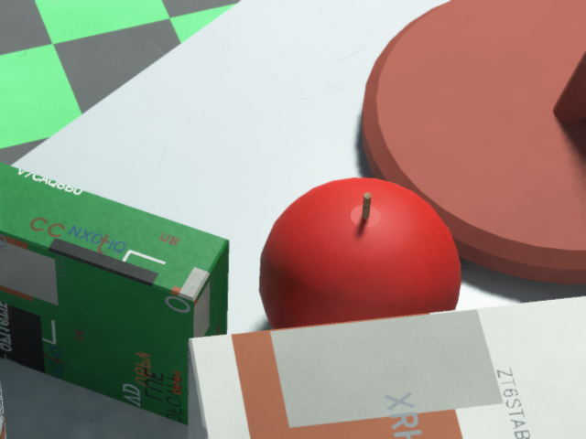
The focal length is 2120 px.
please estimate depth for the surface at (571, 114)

79.1cm

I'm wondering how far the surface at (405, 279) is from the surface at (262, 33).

18.7cm

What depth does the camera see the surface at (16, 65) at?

83.0cm

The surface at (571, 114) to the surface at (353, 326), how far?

26.3cm

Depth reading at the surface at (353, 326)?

55.2cm

